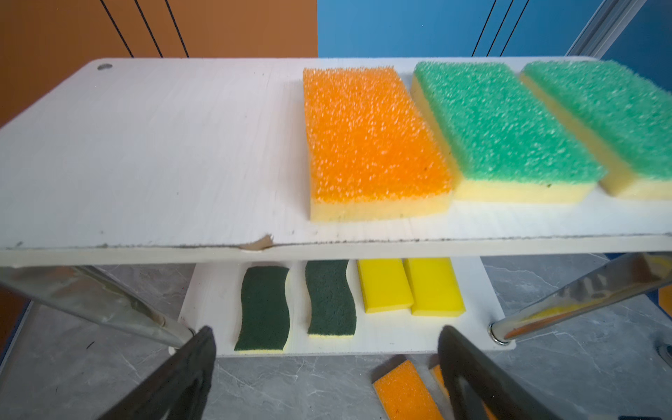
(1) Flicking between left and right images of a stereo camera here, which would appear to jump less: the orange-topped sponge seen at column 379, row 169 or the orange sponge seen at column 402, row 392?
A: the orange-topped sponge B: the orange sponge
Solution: B
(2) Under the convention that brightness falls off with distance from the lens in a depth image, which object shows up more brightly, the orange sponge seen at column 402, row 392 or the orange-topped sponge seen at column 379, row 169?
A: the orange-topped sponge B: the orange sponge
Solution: A
